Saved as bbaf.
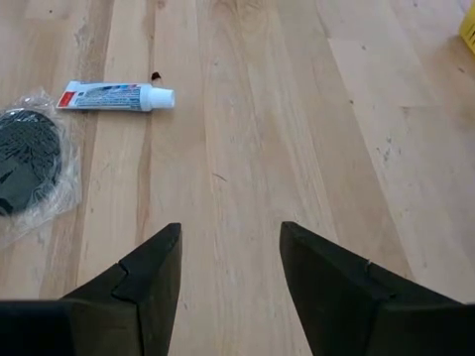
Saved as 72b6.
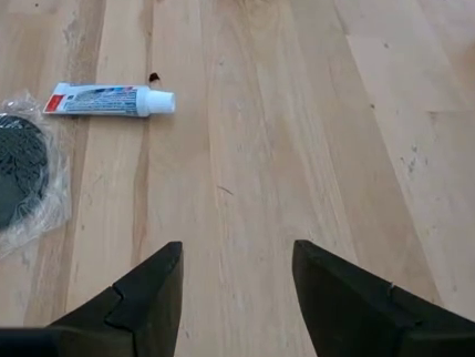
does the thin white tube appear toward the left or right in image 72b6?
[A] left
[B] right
[A] left
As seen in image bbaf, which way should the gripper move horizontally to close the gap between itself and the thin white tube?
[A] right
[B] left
[B] left
